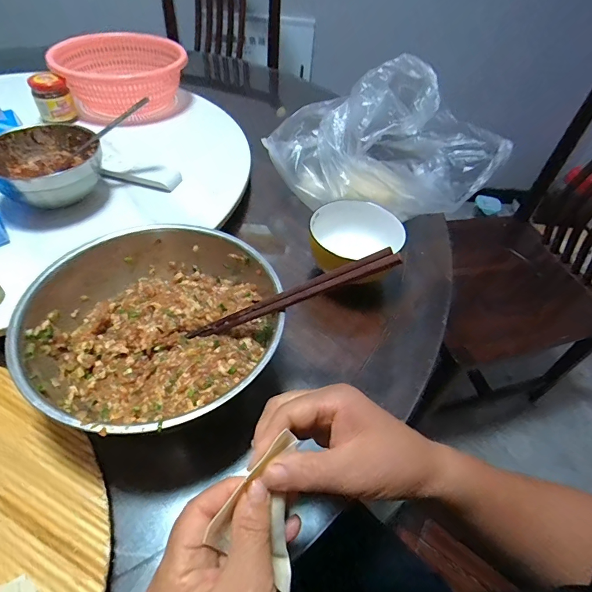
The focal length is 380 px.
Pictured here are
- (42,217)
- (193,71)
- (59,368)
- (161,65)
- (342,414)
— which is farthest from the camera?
(193,71)

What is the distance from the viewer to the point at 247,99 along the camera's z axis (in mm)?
1417

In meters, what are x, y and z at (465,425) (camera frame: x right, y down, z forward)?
(0.510, 0.389, 1.157)

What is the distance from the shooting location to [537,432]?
1185 mm

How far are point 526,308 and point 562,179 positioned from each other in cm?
65.2

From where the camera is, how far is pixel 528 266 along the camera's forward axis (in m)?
1.09

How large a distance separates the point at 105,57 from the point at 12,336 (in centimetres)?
58.8

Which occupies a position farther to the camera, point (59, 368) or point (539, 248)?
point (539, 248)

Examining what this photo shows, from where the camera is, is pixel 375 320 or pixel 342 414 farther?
pixel 375 320

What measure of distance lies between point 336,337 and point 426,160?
1.170ft

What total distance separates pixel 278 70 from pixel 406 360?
3.907 ft

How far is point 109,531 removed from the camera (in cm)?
28.6

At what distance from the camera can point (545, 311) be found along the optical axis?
109.7 cm

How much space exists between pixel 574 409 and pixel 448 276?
1.07 m

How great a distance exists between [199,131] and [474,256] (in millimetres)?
849

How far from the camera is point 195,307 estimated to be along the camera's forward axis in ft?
1.28

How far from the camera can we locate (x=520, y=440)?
116.9cm

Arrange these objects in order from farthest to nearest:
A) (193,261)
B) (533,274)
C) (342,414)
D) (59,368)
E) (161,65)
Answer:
(533,274) > (161,65) > (193,261) > (59,368) > (342,414)

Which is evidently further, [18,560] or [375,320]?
[375,320]

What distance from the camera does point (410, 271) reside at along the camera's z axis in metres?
0.53

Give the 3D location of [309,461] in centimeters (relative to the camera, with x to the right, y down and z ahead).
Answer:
(0.8, 10.0, 23.2)

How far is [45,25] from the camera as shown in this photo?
1.36 metres

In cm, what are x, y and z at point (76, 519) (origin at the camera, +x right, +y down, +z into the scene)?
(-16.4, 16.7, 28.8)
